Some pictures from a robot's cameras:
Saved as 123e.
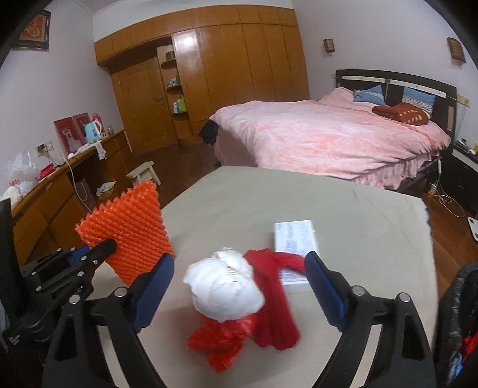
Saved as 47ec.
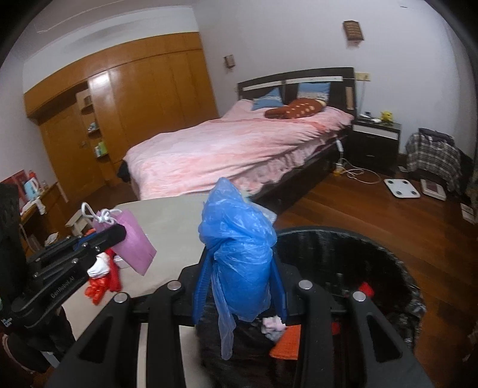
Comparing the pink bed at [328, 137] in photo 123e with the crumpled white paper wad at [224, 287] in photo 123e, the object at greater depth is the pink bed.
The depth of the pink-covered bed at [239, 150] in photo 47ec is 3.1 feet.
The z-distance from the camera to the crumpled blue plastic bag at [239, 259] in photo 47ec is 0.3 feet.
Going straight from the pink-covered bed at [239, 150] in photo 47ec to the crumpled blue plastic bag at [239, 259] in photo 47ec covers 2.9 feet.
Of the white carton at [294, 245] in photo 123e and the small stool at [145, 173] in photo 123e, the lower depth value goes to the white carton.
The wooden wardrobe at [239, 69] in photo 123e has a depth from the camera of 8.0 feet.
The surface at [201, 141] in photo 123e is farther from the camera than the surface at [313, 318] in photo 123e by 9.2 feet.
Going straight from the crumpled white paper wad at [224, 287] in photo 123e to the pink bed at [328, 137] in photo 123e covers 2.2 feet.
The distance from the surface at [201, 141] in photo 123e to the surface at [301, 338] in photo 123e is 10.4 feet.
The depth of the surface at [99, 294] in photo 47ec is 0.9 feet.
